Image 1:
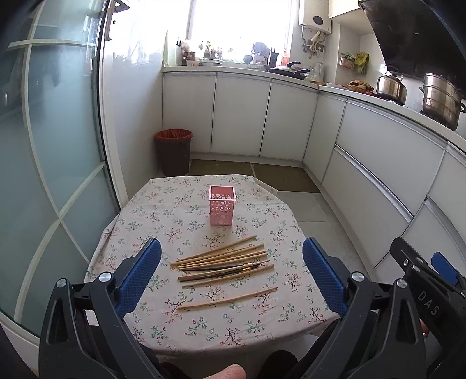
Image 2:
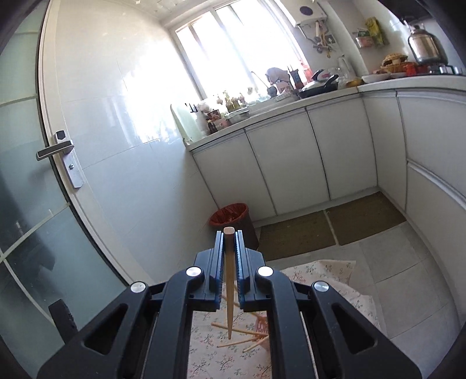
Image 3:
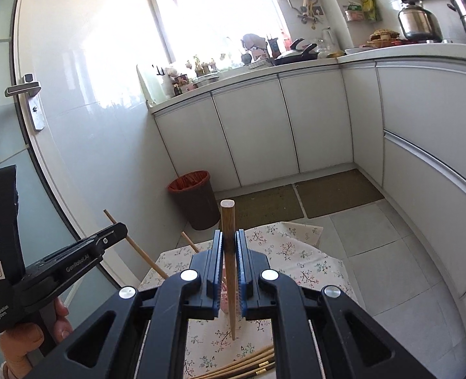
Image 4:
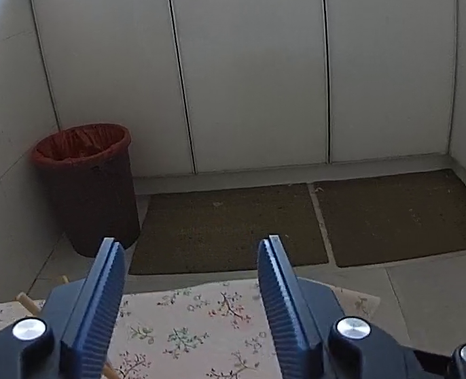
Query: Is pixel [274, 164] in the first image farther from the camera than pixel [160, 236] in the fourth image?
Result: Yes.
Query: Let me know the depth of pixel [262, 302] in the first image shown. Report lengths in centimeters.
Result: 35.3 cm.
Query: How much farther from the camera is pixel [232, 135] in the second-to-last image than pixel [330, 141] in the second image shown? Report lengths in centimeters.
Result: 23.9 cm.
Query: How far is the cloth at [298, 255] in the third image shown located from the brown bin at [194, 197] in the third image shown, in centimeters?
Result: 71.2 cm.
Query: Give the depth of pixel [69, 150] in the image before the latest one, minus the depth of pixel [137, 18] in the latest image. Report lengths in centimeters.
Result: -49.7 cm.
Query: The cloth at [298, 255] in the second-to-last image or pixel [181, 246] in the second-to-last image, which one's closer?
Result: The cloth at [298, 255] in the second-to-last image.
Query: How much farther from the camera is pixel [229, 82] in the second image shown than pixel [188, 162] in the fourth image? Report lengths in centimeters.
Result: 26.2 cm.
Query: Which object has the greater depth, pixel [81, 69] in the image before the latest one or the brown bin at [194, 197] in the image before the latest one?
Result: The brown bin at [194, 197] in the image before the latest one.
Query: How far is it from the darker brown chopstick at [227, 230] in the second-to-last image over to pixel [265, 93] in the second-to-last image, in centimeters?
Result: 110.1 cm.
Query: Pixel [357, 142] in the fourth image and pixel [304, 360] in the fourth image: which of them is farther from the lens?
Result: Pixel [357, 142] in the fourth image.
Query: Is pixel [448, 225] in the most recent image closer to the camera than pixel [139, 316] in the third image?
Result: No.
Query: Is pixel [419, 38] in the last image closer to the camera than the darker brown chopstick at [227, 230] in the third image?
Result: No.
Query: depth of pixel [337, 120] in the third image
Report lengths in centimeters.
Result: 106.7 cm.
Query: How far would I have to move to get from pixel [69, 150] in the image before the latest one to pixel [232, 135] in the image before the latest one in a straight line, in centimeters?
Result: 89.3 cm.
